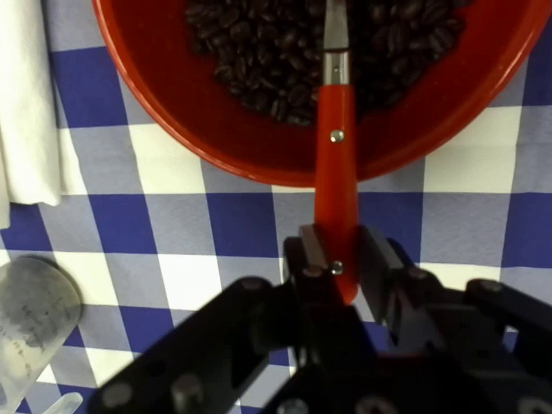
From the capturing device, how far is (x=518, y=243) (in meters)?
0.227

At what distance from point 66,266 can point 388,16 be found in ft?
0.844

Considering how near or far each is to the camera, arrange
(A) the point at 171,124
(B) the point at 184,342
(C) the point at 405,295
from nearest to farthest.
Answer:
(B) the point at 184,342
(C) the point at 405,295
(A) the point at 171,124

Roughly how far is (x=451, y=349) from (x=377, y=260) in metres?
0.052

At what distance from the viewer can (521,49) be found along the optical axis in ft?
0.459

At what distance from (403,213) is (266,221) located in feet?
0.253

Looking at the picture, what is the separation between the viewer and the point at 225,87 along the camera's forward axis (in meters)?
0.205

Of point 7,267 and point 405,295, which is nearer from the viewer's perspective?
point 405,295

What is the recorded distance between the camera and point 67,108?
0.242 metres

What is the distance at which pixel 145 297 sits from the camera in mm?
292

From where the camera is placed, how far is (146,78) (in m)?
0.177

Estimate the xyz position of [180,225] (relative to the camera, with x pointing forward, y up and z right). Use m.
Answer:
(0.261, -0.011, -0.060)

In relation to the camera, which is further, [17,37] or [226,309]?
[17,37]

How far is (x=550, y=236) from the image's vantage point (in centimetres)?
22.3

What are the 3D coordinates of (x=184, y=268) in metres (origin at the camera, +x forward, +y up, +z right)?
(0.275, -0.040, -0.060)

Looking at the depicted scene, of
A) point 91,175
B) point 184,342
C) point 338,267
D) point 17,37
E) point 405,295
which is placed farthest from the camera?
point 91,175

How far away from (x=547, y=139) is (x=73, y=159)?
0.844 ft

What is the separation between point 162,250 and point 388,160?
166mm

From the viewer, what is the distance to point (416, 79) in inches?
7.12

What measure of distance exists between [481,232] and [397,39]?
0.372ft

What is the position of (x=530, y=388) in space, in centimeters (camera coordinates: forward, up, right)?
(7.9, -3.3, 4.6)

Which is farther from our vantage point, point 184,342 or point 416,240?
point 416,240

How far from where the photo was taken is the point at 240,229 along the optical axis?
0.835 ft
